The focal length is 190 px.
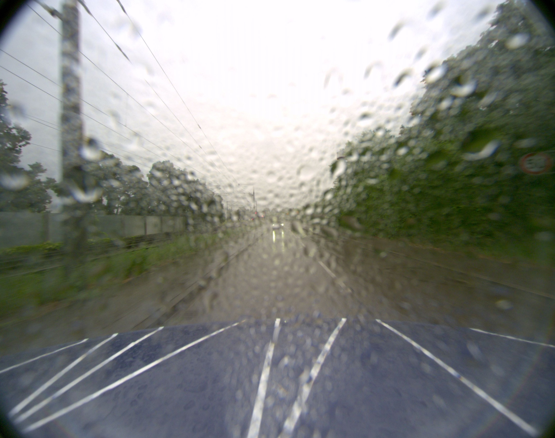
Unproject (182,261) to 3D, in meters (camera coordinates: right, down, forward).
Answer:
(-3.71, 1.56, 7.56)

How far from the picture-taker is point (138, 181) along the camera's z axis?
57.1 ft

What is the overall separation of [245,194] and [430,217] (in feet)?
95.6

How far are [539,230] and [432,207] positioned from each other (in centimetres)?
409

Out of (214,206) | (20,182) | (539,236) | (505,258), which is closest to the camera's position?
(505,258)

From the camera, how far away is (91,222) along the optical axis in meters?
12.6

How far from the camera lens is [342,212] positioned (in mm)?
20012

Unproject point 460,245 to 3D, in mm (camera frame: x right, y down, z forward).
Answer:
(6337, 840, 6790)

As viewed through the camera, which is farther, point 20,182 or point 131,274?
point 20,182

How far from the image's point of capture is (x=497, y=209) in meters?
6.21

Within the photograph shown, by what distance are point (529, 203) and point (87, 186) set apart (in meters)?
23.2

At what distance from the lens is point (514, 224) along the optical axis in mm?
6433

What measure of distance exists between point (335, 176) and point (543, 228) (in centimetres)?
2902

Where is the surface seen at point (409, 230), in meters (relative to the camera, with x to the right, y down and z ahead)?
(6.40, 0.44, 9.52)

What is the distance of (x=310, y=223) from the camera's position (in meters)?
42.0

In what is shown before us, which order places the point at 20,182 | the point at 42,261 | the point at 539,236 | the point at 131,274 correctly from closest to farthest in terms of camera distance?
1. the point at 131,274
2. the point at 539,236
3. the point at 42,261
4. the point at 20,182

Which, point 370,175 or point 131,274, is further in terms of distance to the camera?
point 370,175

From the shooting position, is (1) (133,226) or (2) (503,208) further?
(1) (133,226)

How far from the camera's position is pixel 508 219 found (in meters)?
6.24

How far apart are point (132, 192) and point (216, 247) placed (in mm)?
13496

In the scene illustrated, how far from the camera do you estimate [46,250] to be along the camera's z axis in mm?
9896

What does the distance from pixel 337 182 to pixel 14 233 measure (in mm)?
37270

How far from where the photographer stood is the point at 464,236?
6939 mm
